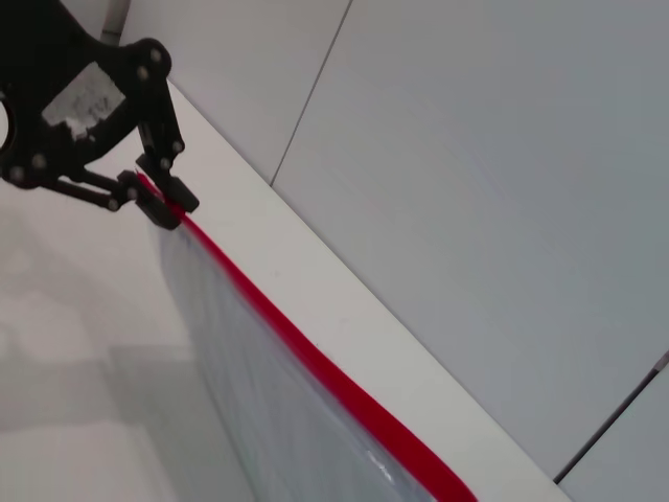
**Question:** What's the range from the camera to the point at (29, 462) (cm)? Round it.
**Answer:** around 31 centimeters

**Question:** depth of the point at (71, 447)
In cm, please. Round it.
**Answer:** around 32 centimeters

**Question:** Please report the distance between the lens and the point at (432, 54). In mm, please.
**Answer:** around 509 millimeters

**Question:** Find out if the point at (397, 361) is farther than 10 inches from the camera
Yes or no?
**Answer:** yes

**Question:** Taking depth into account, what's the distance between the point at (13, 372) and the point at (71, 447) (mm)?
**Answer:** around 54 millimeters

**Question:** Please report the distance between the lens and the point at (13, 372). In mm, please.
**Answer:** around 340 millimeters

